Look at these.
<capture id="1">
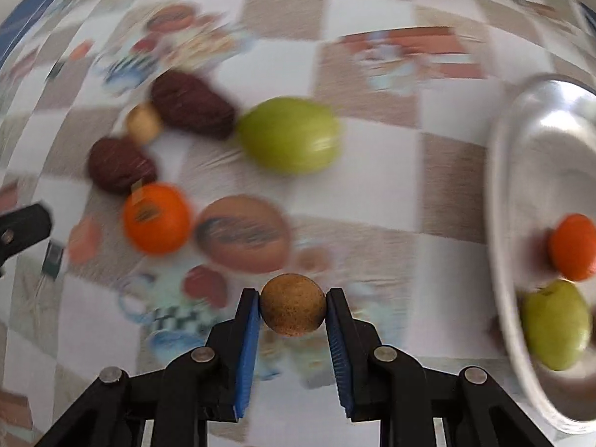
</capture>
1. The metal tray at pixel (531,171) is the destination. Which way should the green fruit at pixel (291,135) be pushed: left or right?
right
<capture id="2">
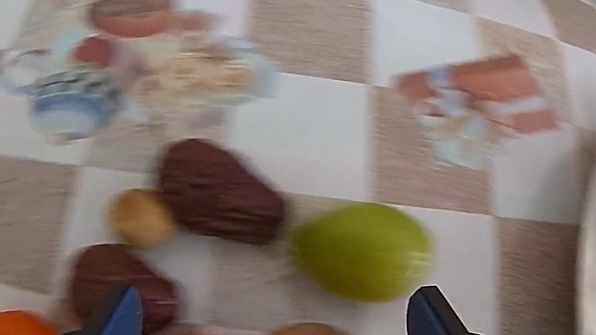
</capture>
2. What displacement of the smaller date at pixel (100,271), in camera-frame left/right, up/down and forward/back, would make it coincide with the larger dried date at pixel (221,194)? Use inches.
right 1.7 in, up 1.1 in, forward 0.6 in
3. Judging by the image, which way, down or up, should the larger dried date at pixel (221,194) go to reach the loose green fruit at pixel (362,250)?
down
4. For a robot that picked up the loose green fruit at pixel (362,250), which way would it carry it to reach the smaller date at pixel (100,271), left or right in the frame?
left
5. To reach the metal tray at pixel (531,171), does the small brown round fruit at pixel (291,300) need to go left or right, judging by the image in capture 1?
right
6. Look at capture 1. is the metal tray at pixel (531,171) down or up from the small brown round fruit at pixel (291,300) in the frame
up
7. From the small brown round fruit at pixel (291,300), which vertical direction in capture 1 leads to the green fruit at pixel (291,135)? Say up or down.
up
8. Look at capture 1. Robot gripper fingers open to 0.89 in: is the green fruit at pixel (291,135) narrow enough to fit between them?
no
